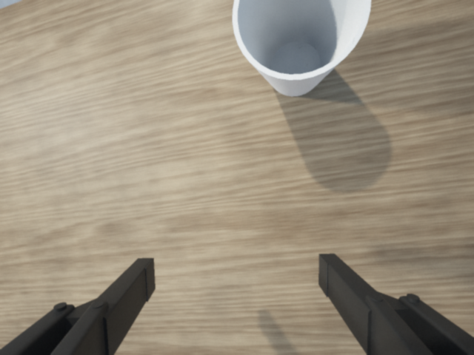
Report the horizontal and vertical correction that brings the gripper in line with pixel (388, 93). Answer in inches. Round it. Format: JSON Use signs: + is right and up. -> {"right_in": 6, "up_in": 5}
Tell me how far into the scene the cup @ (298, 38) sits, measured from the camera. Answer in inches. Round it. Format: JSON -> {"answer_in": 10}
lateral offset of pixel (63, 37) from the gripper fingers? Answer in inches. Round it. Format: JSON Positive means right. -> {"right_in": -8}
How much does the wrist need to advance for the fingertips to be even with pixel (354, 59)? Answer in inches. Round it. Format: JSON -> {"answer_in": 4}
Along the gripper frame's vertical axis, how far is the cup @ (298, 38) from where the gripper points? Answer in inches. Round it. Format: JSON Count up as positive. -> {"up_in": 7}
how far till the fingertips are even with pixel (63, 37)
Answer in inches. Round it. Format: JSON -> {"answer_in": 7}
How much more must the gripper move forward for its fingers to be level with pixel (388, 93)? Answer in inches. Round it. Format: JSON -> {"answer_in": 4}
